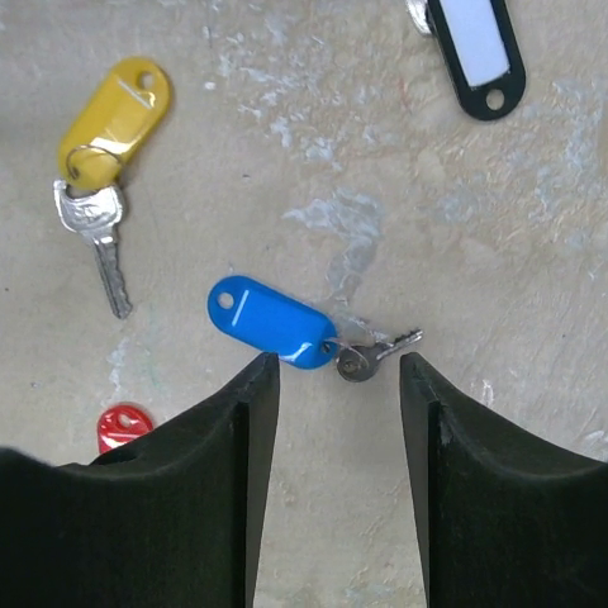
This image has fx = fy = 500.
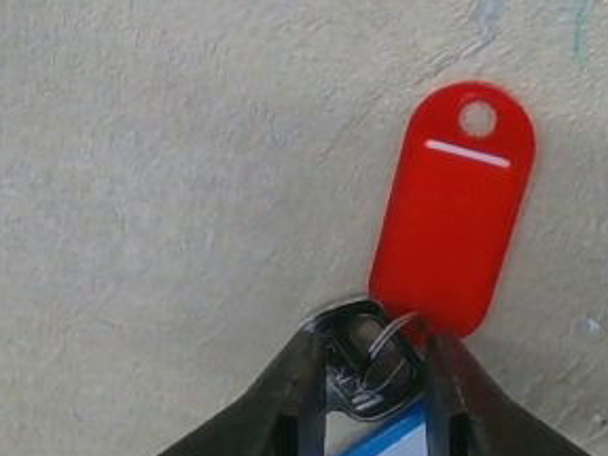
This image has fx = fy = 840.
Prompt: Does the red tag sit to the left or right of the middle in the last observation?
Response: Right

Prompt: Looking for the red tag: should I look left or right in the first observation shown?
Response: Left

